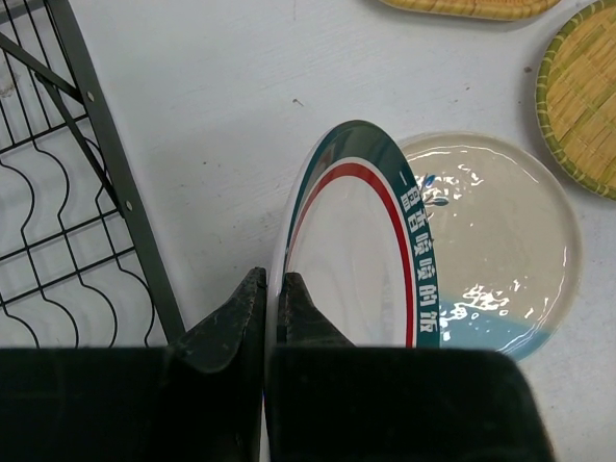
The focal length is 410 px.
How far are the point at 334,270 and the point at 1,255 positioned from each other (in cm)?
32.0

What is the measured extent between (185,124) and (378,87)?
174 millimetres

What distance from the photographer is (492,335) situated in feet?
1.16

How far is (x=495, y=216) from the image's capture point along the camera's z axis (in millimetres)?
356

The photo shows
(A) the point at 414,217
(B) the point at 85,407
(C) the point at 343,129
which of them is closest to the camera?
(B) the point at 85,407

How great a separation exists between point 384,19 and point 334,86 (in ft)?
0.25

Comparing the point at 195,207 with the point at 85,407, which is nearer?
the point at 85,407

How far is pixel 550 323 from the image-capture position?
35.5 centimetres

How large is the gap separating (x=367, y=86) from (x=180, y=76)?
0.17 meters

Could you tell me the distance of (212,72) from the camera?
0.36 metres

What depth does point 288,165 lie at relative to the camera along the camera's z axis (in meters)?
0.36

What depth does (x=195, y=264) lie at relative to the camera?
358 millimetres

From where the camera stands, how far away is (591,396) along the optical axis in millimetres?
361

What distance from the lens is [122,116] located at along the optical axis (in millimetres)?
360

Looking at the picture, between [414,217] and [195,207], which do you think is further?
[195,207]

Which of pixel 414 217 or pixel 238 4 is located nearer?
pixel 414 217

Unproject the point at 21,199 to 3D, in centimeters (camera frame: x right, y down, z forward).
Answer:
(-25.4, -2.8, 34.8)

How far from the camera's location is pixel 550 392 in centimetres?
36.1

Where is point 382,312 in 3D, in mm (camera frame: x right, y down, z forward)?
(43, 48, 239)

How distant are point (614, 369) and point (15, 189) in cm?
55.0

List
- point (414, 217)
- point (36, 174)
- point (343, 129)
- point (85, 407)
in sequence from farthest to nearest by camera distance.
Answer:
1. point (36, 174)
2. point (414, 217)
3. point (343, 129)
4. point (85, 407)

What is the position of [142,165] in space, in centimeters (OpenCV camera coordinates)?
(-14.9, -5.8, 36.0)
